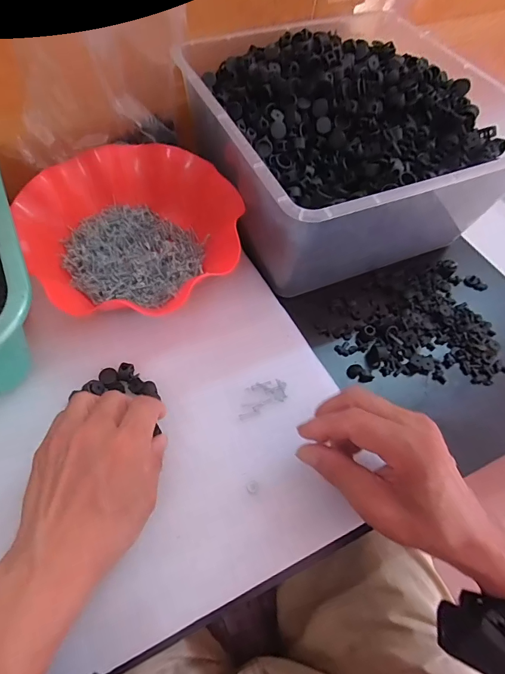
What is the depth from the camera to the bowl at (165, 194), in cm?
40.8
